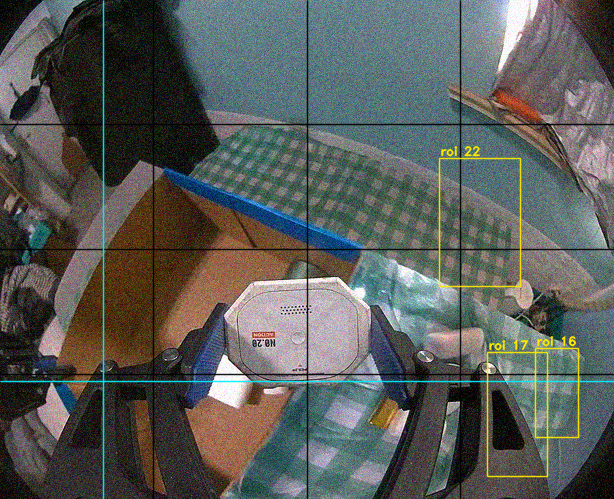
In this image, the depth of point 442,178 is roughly 64.2cm.
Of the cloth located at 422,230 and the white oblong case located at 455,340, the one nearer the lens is the white oblong case.
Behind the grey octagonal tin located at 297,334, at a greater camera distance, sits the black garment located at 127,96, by 49.3cm.
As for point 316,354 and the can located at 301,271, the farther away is the can located at 301,271.
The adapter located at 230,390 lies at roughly 19.7cm from the camera.
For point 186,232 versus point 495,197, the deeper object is point 495,197.
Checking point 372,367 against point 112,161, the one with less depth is point 372,367.
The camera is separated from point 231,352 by 9.8cm.
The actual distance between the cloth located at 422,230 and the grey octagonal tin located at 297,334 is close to 66.3cm.
